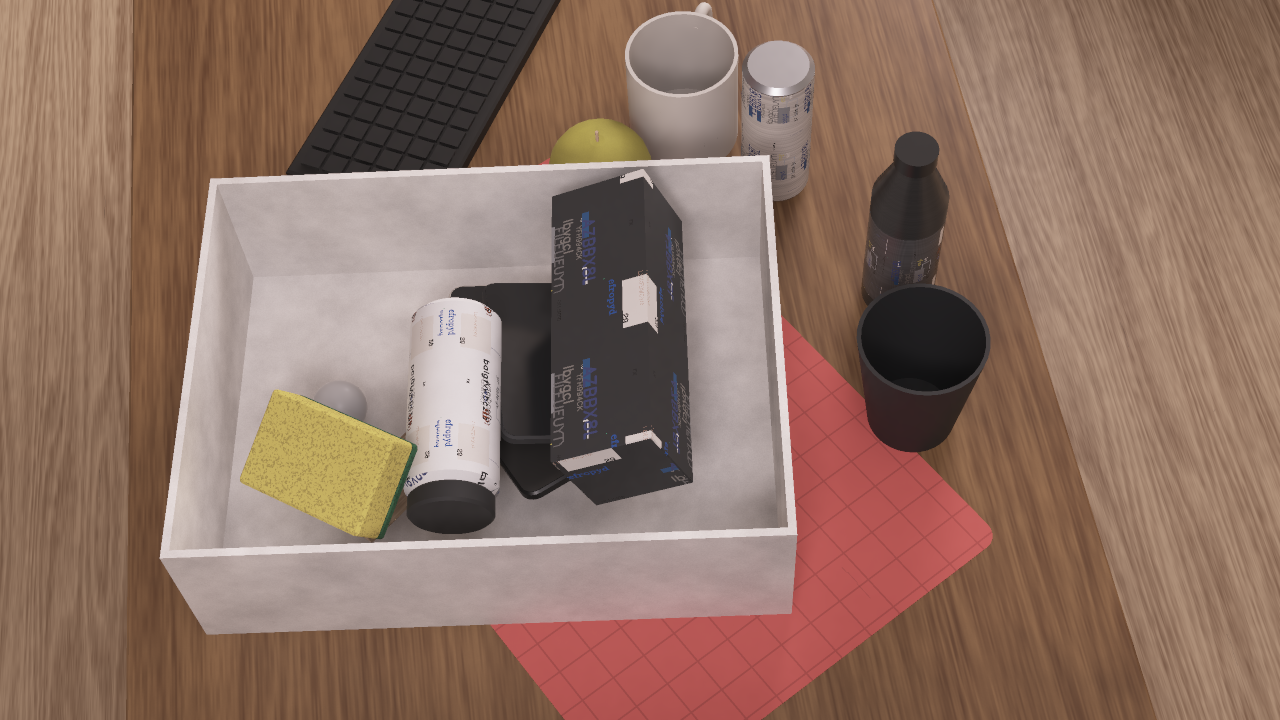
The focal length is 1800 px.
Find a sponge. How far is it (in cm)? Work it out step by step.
Position in the image: (328, 464)
Edges: (256, 434), (399, 496)
Size in the image = sqrt((399 - 256)^2 + (496 - 434)^2) = 156 px
Physical size: about 10.7 cm
Depth = focal length * physical size / size in the image = 1800 * 10.7 / 156 = 123.5 cm
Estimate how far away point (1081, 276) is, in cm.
214.2
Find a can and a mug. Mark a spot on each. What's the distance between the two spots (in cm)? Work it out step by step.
Can: pixel (779, 112), depth: about 131.2 cm
Mug: pixel (683, 68), depth: about 144.6 cm
Gap in the image plane: about 8.6 cm
Depth gap = 144.6 - 131.2 = 13.4 cm
Straight-line distance = sqrt(gap in the image plane^2 + depth gap^2) = sqrt(8.6^2 + 13.4^2) = 15.9 cm
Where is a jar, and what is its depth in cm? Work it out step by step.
Position in the image: (454, 416)
Edges: (407, 415), (500, 416)
Size in the image = sqrt((500 - 407)^2 + (416 - 415)^2) = 93 px
Physical size: about 6.2 cm
Depth = focal length * physical size / size in the image = 1800 * 6.2 / 93 = 120.0 cm
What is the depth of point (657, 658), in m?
1.210
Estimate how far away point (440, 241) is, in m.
1.352
